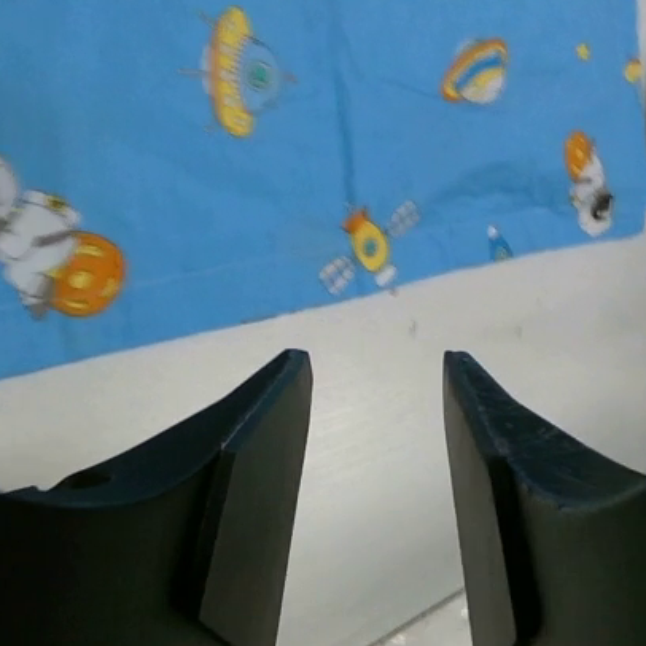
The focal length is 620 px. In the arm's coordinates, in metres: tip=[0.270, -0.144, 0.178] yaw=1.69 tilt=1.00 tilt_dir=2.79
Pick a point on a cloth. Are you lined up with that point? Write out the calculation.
Cloth: pixel (175, 118)
Where the gripper would land if lowered vertically: (175, 318)
Error right in the image ≈ 0.000 m
Error up in the image ≈ 0.090 m
Image right, in the arm's axes = (cos(yaw), sin(yaw)) = (cos(1.69), sin(1.69)) = (-0.119, 0.993)
Image up, in the arm's axes = (-sin(yaw), cos(yaw)) = (-0.993, -0.119)
Move = error right × image right + error up × image up = 0.000 × (-0.119, 0.993) + 0.090 × (-0.993, -0.119) = (-0.089, -0.011) m
Goal = tip + move = (0.270, -0.144) + (-0.089, -0.011) = (0.181, -0.155) m
Distance to move = √((-0.089)² + (-0.011)²) = 0.090 m
Lined up (within 0.02 m)? 0.090 ≥ 0.02, so no
